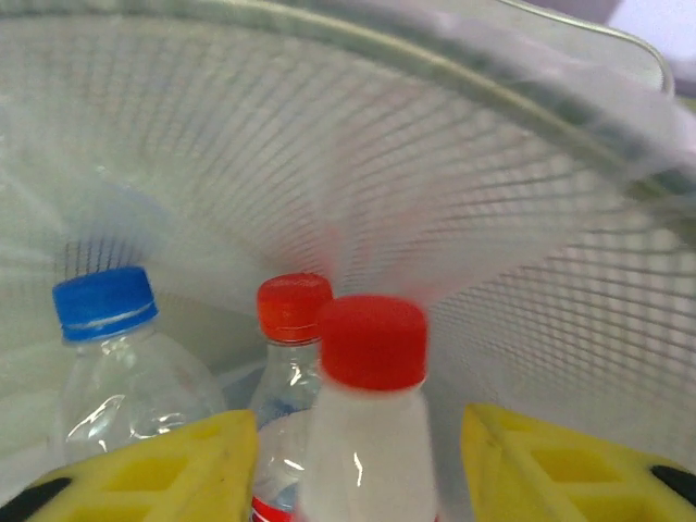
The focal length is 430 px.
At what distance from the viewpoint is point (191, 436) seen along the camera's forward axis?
0.08 m

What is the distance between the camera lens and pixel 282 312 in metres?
0.15

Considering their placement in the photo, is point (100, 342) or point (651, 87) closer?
point (100, 342)

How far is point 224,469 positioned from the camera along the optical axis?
7.3 centimetres

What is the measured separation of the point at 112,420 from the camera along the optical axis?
13.8 centimetres

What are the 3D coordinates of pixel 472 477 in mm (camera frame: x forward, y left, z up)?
(86, -25, -44)

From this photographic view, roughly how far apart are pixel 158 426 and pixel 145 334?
0.03 m

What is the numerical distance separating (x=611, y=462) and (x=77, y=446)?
149mm

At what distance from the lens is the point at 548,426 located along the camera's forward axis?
7.7cm

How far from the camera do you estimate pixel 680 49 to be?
1.215 ft

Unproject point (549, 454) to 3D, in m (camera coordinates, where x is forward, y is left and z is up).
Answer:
(0.070, -0.033, -0.032)

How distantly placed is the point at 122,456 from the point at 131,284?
86 millimetres

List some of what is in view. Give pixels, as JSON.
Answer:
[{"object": "whitish bottle", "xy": [370, 348]}]

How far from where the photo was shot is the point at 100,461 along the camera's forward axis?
69mm

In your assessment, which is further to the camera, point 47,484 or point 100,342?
point 100,342

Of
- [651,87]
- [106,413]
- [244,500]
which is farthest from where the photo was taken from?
[651,87]

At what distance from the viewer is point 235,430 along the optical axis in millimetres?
80

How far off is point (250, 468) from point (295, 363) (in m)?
0.07
